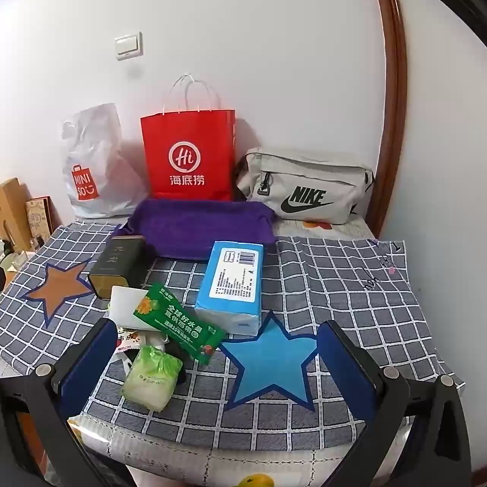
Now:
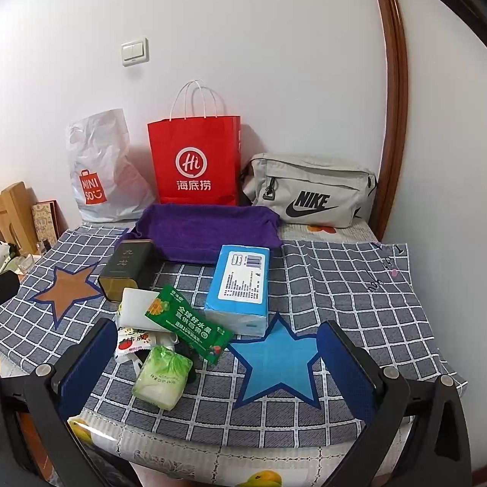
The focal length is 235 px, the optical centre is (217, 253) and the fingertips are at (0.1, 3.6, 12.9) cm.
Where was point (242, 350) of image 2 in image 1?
[234, 350]
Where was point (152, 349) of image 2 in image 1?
[141, 348]
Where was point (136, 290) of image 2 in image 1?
[125, 288]
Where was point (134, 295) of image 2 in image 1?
[123, 293]
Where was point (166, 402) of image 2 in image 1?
[156, 404]
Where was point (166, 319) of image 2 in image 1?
[155, 318]
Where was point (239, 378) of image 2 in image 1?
[231, 378]
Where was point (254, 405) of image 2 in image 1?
[246, 407]
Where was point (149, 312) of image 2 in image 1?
[137, 311]
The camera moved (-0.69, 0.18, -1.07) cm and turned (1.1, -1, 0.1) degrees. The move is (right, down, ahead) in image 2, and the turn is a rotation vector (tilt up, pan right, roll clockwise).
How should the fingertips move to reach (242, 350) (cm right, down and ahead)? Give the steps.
In image 1: (234, 350)
Lens distortion: small
Corrected for the turn = (234, 350) rotated by (-1.1, 1, -0.1) degrees = (238, 355)
Disparity in y = 355 - 350 = 5 px, too small to triangulate
Depth by eye ≈ 31.8 cm
Right of the camera ≈ 3.6 cm
Down from the camera ≈ 14.1 cm
From the fingertips = (right, down, depth) - fingertips = (3.6, 14.1, 31.8) - (0.1, 3.6, 12.9) = (3.5, 10.5, 18.9) cm
Is that point where the fingertips would close? no
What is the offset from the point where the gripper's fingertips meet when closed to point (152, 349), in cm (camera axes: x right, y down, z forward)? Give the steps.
In image 1: (141, 348)
Lens distortion: too large to triangulate
Depth by eye ≈ 27.2 cm
Right of the camera ≈ -8.3 cm
Down from the camera ≈ 12.2 cm
From the fingertips = (right, down, depth) - fingertips = (-8.3, 12.2, 27.2) - (0.1, 3.6, 12.9) = (-8.4, 8.6, 14.3) cm
Is that point where the fingertips would close? no
